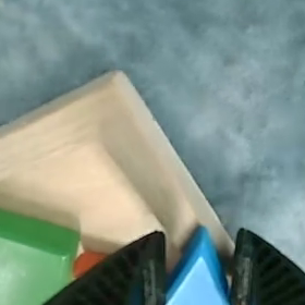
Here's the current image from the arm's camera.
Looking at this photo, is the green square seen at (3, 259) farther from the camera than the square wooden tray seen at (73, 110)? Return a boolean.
True
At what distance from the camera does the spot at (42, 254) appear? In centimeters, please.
About 13.1 cm
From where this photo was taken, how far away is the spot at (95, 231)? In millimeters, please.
About 136 mm
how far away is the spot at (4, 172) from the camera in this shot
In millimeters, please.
About 123 mm
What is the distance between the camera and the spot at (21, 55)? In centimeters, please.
About 11.2 cm
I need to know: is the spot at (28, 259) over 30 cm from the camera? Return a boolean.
False
